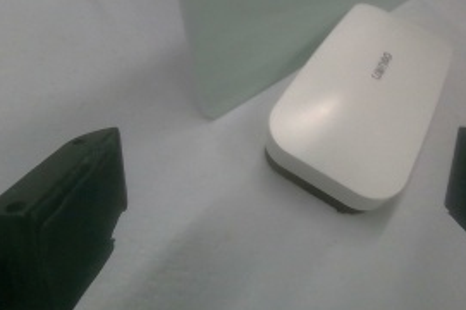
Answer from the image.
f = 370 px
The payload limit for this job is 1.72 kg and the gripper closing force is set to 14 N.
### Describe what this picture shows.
A small white device with a dark base lies on a pale surface beside a pale green object, with dark gripper fingers at the left and right edges.

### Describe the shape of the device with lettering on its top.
A rectangle with rounded corners

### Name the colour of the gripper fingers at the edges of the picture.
The gripper fingers are black.

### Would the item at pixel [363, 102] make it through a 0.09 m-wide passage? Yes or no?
yes

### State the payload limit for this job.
The payload limit for this job is 1.72 kg.

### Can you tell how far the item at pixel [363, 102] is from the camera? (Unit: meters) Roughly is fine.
0.17 m

